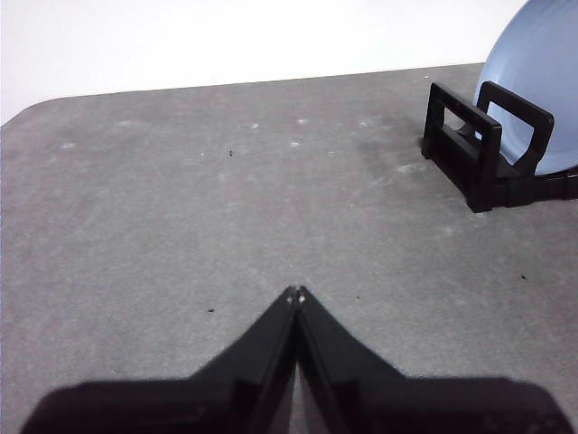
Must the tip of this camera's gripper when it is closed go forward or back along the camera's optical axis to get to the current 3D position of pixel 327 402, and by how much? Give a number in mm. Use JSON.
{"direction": "back", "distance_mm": 54}

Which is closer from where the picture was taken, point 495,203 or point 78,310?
point 78,310

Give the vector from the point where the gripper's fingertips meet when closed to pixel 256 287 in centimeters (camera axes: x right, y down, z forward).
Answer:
(-2.8, 2.3, 15.9)

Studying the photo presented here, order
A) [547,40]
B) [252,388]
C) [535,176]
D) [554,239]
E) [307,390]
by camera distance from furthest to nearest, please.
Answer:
[547,40] → [535,176] → [554,239] → [307,390] → [252,388]

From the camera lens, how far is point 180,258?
0.324 m

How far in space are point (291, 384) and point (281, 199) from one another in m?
0.279

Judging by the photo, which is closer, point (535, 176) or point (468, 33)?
point (535, 176)

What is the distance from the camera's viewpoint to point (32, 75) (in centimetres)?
65.8

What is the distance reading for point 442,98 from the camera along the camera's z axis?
1.303 ft

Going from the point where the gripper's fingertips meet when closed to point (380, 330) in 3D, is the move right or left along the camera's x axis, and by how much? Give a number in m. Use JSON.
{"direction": "right", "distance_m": 0.053}

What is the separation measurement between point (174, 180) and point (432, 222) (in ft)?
0.851

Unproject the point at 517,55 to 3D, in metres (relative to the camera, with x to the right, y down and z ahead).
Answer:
(0.217, -0.159, 0.404)

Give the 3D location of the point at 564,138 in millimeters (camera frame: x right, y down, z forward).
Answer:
(227, -66, 347)

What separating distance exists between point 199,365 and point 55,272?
6.08 inches

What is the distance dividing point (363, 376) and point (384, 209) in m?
0.297

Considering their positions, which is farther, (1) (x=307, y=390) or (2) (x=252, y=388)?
(1) (x=307, y=390)

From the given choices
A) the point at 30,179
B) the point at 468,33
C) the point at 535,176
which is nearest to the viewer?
the point at 535,176

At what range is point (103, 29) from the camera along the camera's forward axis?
63.9 cm

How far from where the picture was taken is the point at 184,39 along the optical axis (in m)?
0.660

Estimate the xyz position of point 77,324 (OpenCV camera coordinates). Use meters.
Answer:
(-0.145, 0.071, 0.273)

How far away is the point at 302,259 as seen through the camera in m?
0.314

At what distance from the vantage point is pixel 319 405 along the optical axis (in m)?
0.087

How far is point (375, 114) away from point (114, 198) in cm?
34.5

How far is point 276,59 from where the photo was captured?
691 millimetres

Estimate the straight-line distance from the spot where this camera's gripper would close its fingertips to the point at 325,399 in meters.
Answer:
0.054

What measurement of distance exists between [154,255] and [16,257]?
11.5 cm

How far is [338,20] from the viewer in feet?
2.208
